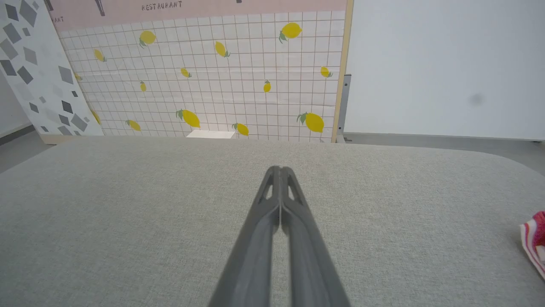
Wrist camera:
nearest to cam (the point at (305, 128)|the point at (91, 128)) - The point at (305, 128).
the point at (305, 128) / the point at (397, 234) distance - 75.4 centimeters.
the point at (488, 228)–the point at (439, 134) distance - 102.9 centimeters.
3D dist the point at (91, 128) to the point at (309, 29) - 129.8 centimeters.
